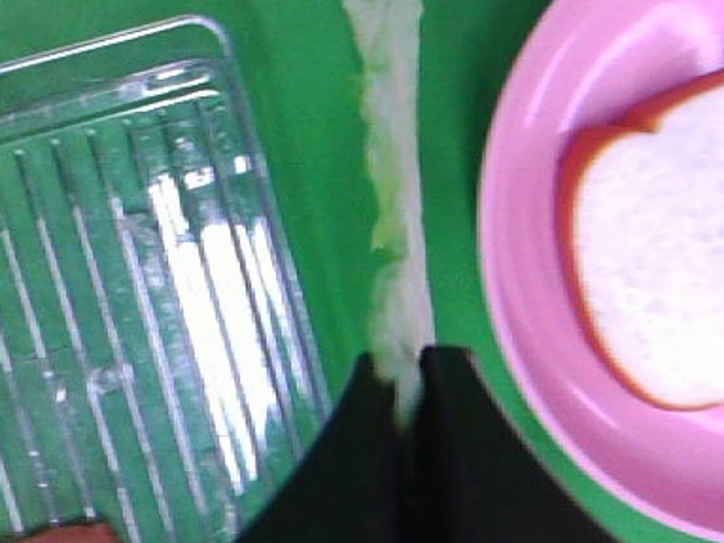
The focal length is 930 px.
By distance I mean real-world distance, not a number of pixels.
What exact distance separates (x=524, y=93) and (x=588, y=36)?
3.0 cm

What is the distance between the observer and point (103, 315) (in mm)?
299

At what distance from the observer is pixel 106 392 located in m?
0.304

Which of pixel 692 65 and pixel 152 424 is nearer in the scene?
pixel 692 65

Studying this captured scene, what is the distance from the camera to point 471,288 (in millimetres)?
305

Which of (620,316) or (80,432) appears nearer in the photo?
(620,316)

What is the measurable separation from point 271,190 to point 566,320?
0.332 ft

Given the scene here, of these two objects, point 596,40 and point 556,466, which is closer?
point 596,40

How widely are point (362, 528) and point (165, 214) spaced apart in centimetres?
22.5

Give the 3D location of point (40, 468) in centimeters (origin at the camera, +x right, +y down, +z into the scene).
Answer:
(-10.0, 6.1, 30.8)

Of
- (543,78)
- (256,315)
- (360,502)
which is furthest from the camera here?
(256,315)

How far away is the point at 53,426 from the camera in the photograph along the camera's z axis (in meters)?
0.306

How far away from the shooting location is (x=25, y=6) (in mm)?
278

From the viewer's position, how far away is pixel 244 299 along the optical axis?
30.0 centimetres

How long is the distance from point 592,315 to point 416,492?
190 millimetres

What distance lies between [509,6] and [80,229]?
0.494ft

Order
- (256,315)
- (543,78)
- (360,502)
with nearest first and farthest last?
(360,502) < (543,78) < (256,315)

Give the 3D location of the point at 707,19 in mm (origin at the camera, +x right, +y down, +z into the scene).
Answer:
(108, -78, 281)

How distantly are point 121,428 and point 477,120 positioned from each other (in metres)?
0.149

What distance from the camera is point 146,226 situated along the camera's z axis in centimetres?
29.4

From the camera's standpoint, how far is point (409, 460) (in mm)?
103

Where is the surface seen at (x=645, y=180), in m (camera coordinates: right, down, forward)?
(0.085, -0.027, 0.275)

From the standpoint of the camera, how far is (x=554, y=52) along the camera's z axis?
0.886 ft
